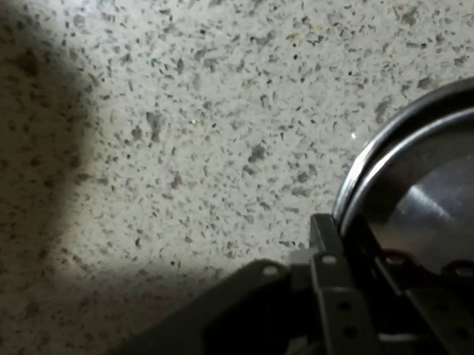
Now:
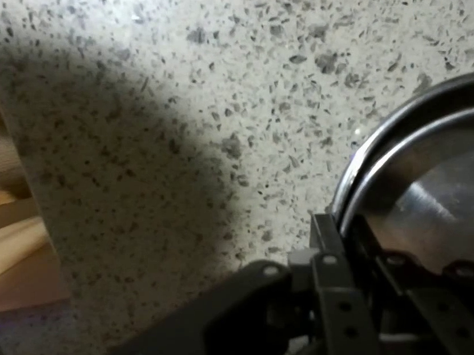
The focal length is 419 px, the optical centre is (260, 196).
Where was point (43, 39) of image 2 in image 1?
out of view
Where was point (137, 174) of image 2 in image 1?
out of view
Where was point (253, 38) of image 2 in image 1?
out of view
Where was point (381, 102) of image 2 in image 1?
[177, 15]
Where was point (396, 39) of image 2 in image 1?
out of view
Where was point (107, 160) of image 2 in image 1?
out of view
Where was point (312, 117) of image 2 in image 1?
[108, 30]
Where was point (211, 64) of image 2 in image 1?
out of view
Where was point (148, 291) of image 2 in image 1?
out of view
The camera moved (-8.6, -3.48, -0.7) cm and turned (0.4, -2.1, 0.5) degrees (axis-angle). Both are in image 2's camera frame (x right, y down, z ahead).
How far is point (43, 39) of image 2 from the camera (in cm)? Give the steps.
Match in image 1: out of view, so can't triangulate
Depth by eye ≈ 19.7 cm
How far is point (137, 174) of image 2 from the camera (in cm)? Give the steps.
Match in image 1: out of view, so can't triangulate
Depth by eye ≈ 21.1 cm
